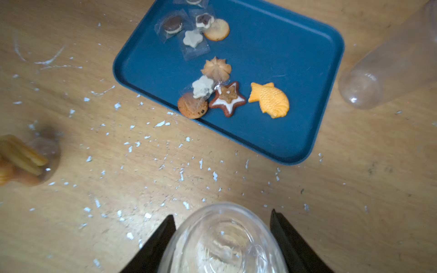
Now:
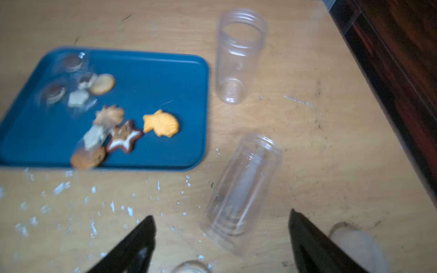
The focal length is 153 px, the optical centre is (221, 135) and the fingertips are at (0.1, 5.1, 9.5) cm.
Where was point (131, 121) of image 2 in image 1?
[237, 83]
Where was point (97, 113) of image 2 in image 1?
[207, 63]
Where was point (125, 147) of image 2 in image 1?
[227, 111]
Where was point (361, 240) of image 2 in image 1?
out of view
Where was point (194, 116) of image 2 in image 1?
[305, 104]
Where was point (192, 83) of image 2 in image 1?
[314, 62]
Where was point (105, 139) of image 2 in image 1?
[211, 94]
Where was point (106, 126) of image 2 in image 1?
[215, 81]
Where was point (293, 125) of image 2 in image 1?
[431, 168]
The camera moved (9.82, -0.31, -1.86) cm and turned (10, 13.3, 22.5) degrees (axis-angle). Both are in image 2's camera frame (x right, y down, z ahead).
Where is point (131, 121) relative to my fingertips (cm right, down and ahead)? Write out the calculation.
In image 1: (237, 83)
Lens distortion: small
Corrected for the turn = (237, 83) rotated by (-10, -13.3, -22.5) degrees = (187, 115)
Shift in x = 187 - 131 = 56 px
Pixels from centre = 187 - 221 = -34 px
Depth = (focal length · move right - pixels from centre · move ahead) / shift = (153 · 9.82 - (-34) · (-1.86)) / 56 = (1502.46 - 63.24) / 56 = 1439.22 / 56 = 25.7 cm
Right of the camera ≈ -15.2 cm
Down from the camera ≈ -2.2 cm
From the fingertips = (right, down, depth) - fingertips = (-15.2, -2.2, 25.7) - (0.1, 5.1, 9.5) = (-15.3, -7.3, 16.2) cm
Would the fingertips close on that exact spot? no
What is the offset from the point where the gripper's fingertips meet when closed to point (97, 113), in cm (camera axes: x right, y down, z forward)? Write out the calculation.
In image 1: (207, 63)
Lens distortion: small
Corrected for the turn = (207, 63) rotated by (-10, -13.3, -22.5) degrees = (150, 107)
Shift in x = 150 - 97 = 53 px
Pixels from centre = 150 - 221 = -71 px
Depth = (focal length · move right - pixels from centre · move ahead) / shift = (153 · 9.82 - (-71) · (-1.86)) / 53 = (1502.46 - 132.06) / 53 = 1370.4 / 53 = 25.9 cm
Right of the camera ≈ -21.0 cm
Down from the camera ≈ -3.4 cm
From the fingertips = (right, down, depth) - fingertips = (-21.0, -3.4, 25.9) - (0.1, 5.1, 9.5) = (-21.1, -8.5, 16.4) cm
Would the fingertips close on that exact spot? no
